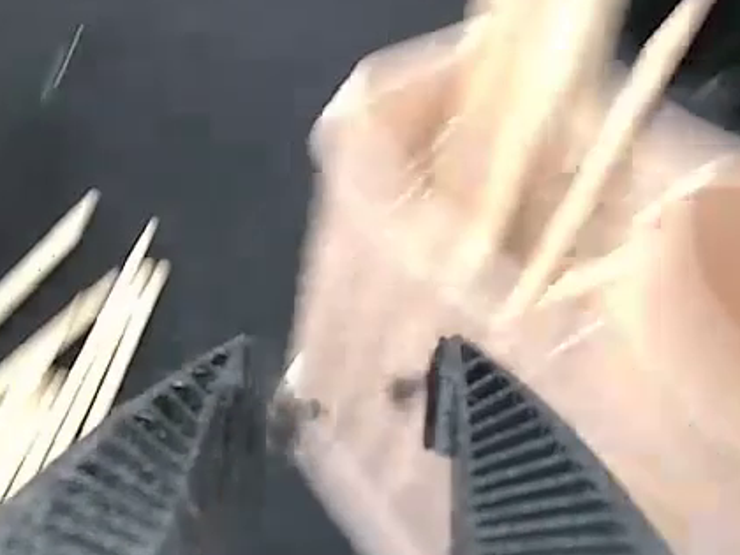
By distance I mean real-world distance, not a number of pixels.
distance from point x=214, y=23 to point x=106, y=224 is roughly 0.123 m
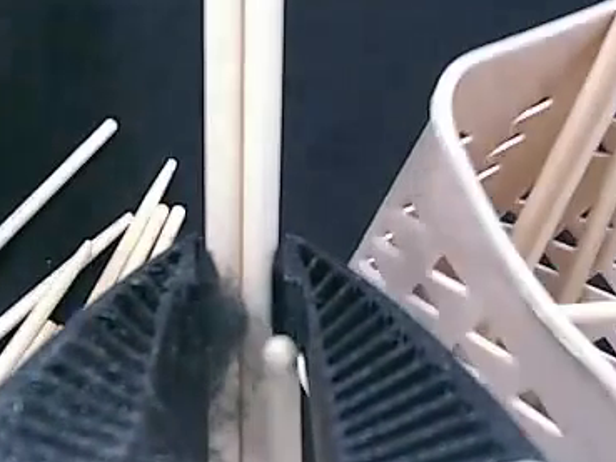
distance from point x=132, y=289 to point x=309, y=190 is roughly 0.199 m
